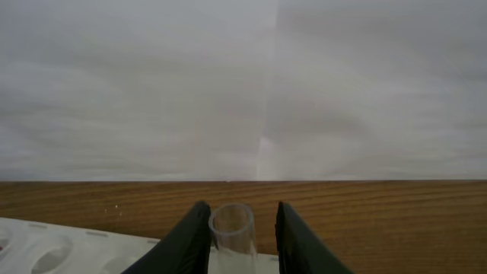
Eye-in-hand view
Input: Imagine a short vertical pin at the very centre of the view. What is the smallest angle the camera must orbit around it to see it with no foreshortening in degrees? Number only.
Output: 35
